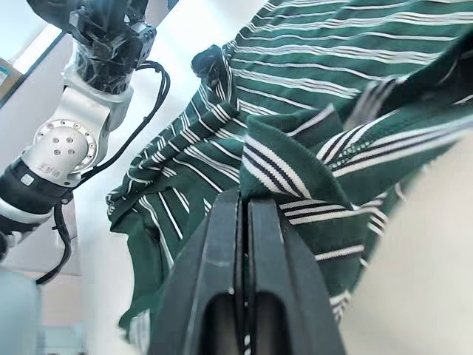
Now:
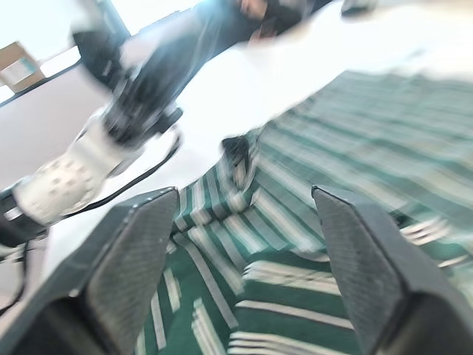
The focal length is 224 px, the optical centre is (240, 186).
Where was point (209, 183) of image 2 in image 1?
[194, 109]
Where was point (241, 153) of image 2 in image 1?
[218, 69]
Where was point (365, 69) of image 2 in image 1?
out of view
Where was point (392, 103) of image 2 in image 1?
out of view
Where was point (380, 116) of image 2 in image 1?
out of view
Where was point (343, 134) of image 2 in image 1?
[320, 10]
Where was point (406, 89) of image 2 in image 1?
out of view
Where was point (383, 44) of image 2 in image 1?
out of view
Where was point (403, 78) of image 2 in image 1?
out of view
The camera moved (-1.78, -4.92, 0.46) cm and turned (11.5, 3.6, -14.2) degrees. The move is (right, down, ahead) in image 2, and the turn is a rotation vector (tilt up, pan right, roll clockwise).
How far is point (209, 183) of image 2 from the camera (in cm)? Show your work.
Same point in image 1: (194, 109)
Lens distortion: small
With the camera's turn undone = (194, 109) rotated by (-11.5, -3.6, 14.2) degrees = (196, 145)
Disparity in y = 145 - 183 = -38 px
Pixels from centre = 145 - 186 = -41 px
Depth = (focal length * move down - pixels from centre * move ahead) / disparity = (224 * (-4.92) - (-41) * 0.46) / (-38) = (-1102.08 - (-18.86)) / (-38) = -1083.22 / (-38) = 28.5 cm
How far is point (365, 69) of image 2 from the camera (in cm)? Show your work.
Same point in image 1: out of view, so can't triangulate
Depth: about 36.6 cm
